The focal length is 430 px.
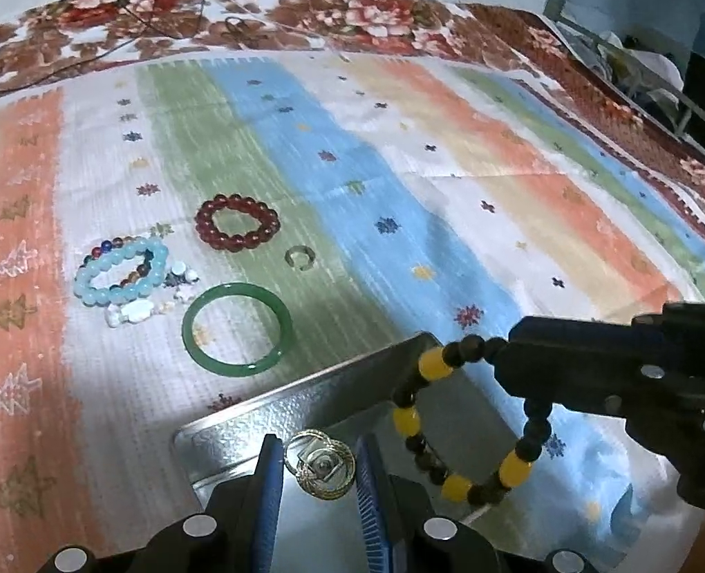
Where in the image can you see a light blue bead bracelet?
(121, 280)

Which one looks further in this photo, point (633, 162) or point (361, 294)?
point (633, 162)

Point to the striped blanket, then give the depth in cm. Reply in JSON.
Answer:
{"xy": [415, 221], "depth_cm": 39.8}

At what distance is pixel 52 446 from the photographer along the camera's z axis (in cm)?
18.3

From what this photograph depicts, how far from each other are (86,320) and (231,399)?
121 millimetres

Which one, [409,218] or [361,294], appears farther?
[409,218]

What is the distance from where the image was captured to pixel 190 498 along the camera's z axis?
7.53 inches

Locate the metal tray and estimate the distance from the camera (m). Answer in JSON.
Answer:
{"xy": [312, 401], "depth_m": 0.201}

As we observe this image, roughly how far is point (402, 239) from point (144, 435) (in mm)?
265

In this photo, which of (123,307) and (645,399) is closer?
(645,399)

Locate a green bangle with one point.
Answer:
(238, 339)

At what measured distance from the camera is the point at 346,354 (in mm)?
281

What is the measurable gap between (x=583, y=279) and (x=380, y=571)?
42.3 cm

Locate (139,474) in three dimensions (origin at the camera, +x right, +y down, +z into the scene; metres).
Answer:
(-0.114, 0.099, 0.191)

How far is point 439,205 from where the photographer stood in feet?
1.398

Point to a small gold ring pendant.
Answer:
(318, 466)

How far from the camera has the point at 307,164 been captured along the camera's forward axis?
16.97 inches

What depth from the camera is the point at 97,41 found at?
1.979ft

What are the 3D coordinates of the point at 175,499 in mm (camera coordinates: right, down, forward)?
(-93, 110, 188)

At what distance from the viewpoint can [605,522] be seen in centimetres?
22.8

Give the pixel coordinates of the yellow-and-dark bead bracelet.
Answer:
(471, 424)

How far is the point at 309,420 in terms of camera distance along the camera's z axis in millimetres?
213

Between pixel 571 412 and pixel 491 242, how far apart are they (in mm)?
186
